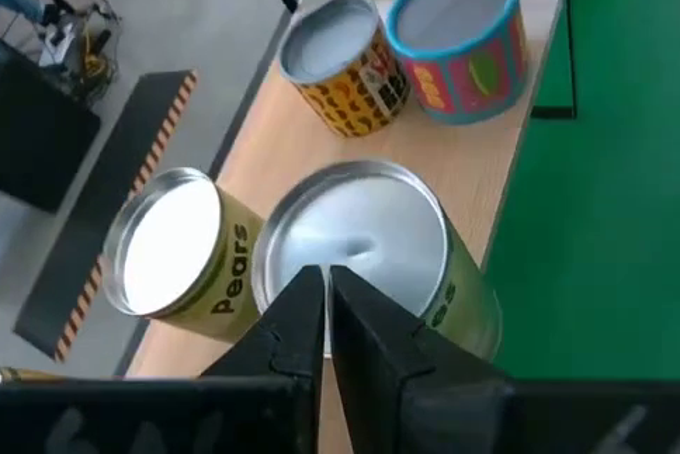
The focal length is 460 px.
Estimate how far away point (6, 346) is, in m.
2.125
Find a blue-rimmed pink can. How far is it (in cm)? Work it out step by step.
Position in the image: (455, 34)
Endpoints: (394, 49), (523, 31)
Span in pixels = √((523 - 394)² + (49 - 31)²) = 130 px
Real span ≈ 6.1 cm
Depth = focal length · real span / span in pixels = 460 · 6.1 / 130 = 21.6 cm
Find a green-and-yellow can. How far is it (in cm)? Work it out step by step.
Position in the image: (184, 231)
Endpoints: (169, 322), (210, 179)
Span in pixels = √((210 - 169)² + (322 - 179)²) = 149 px
Real span ≈ 6.1 cm
Depth = focal length · real span / span in pixels = 460 · 6.1 / 149 = 18.8 cm
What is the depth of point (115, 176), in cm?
221.4
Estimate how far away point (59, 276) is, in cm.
211.4
